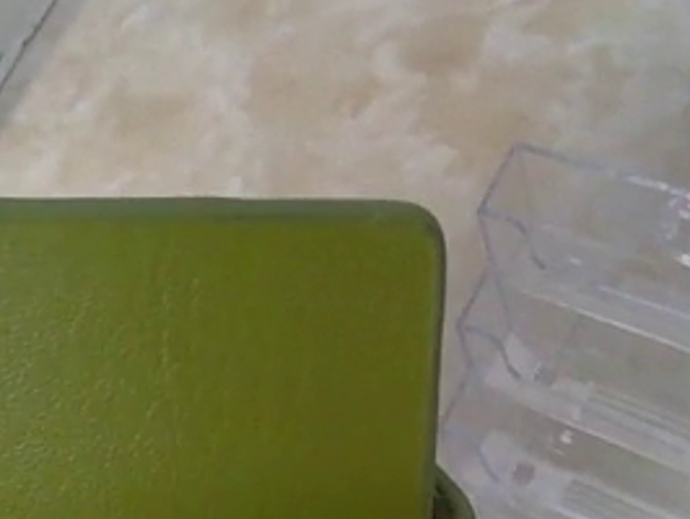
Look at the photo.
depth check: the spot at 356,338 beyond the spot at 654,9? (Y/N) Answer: N.
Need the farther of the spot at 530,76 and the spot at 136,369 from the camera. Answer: The spot at 530,76 is further away.
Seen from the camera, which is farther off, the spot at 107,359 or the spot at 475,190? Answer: My answer is the spot at 475,190.
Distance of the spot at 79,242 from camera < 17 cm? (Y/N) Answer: Y.
